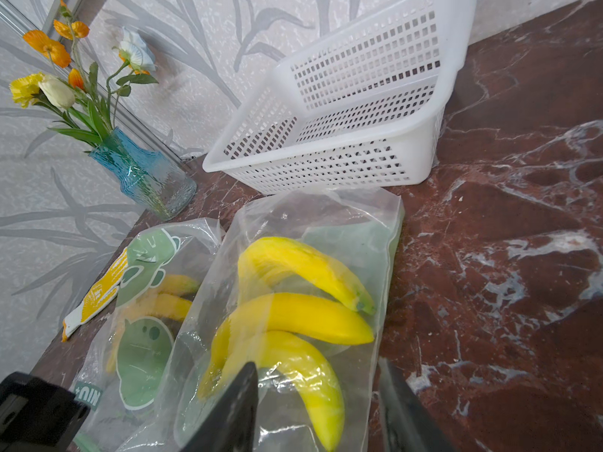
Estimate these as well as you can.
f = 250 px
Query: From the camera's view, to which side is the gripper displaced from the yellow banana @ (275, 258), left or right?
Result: right
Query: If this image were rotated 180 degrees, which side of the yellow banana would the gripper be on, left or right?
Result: left
